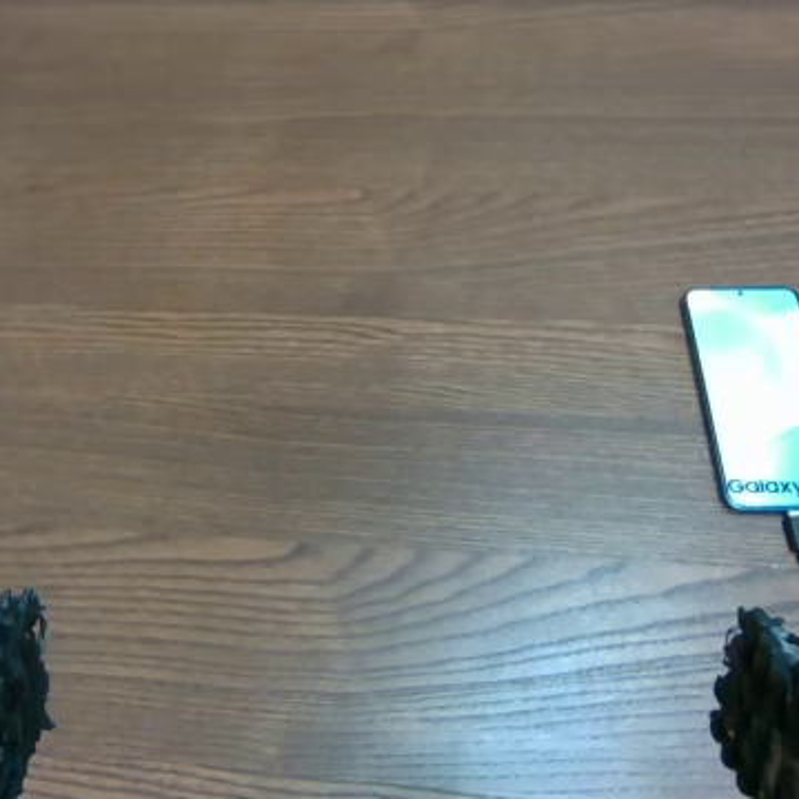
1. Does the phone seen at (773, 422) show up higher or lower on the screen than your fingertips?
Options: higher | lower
higher
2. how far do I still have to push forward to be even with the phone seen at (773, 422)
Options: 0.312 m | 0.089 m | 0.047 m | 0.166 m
0.312 m
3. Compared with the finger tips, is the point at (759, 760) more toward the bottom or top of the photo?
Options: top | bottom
bottom
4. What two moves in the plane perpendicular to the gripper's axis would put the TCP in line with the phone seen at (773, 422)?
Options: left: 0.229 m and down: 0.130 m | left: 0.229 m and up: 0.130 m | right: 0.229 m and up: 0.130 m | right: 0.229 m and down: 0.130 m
right: 0.229 m and down: 0.130 m
